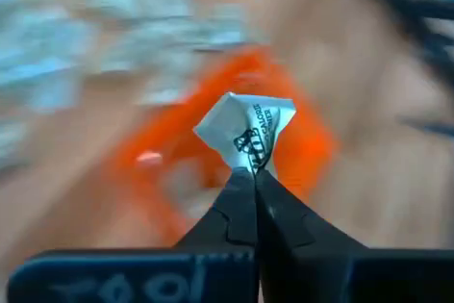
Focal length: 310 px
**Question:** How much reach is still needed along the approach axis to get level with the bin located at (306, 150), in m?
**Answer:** 0.158 meters.

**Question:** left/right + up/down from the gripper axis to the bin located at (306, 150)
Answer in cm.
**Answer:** It's 6.0 centimeters right and 5.4 centimeters down in the gripper's frame.

